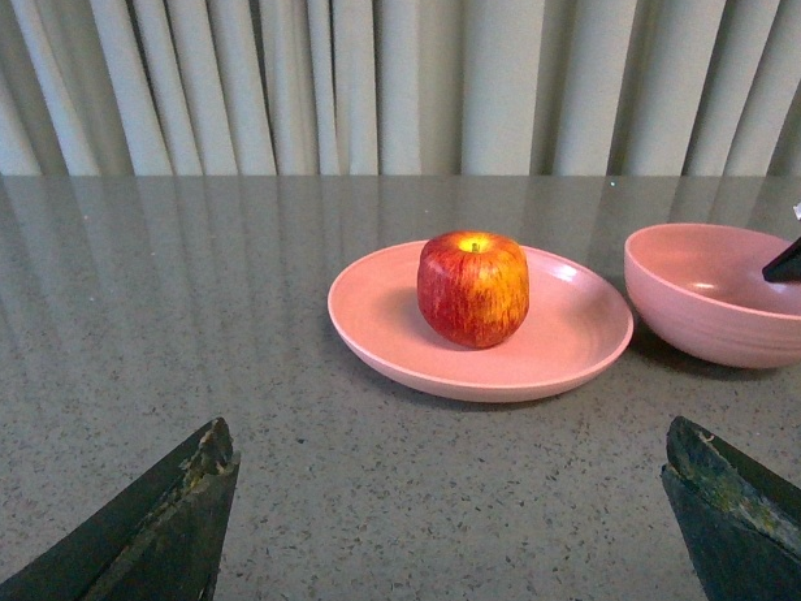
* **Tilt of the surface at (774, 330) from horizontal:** 70 degrees
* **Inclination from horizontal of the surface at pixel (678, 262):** 65 degrees
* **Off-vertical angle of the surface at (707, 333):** 24 degrees
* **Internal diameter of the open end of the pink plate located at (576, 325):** 184 mm
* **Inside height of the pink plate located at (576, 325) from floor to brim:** 26 mm
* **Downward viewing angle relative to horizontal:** 28 degrees
